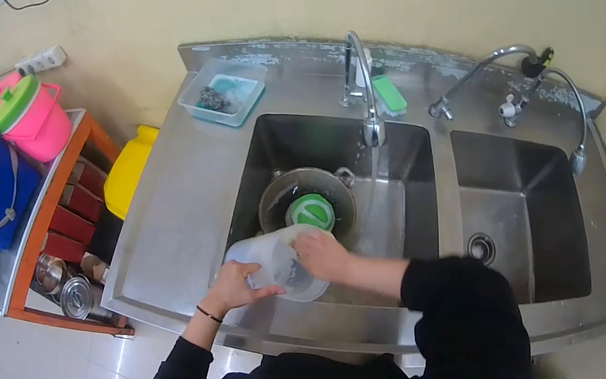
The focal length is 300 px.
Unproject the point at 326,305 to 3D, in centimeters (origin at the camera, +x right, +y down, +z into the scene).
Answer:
(4.9, 22.6, 56.1)

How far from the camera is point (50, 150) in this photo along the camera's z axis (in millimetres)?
708

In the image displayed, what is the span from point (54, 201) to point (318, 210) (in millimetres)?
880

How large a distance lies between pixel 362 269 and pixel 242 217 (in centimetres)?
47.6

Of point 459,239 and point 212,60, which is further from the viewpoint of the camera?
point 212,60

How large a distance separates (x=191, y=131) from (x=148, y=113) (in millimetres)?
539

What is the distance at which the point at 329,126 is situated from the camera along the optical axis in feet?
2.905

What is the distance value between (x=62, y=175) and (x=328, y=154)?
0.890 meters

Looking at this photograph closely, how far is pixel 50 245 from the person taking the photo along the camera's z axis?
3.586ft

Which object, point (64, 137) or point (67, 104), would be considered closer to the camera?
point (64, 137)

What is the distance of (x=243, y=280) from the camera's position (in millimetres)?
436

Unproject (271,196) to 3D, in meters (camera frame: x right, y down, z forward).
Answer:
(-0.097, 0.023, 0.917)

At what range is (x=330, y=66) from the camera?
787 mm

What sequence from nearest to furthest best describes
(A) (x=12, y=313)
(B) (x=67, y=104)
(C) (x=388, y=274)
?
(C) (x=388, y=274) → (A) (x=12, y=313) → (B) (x=67, y=104)

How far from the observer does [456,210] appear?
0.620 m

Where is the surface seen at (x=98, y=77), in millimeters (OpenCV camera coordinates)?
(-769, -429, 899)

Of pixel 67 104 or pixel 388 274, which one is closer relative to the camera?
pixel 388 274

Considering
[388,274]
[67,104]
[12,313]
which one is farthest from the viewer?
[67,104]

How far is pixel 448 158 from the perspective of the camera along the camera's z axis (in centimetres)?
68.1

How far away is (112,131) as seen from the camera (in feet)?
4.086

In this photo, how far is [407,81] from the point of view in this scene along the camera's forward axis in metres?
0.810

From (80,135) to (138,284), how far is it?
664mm

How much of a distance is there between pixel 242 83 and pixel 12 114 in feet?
2.405
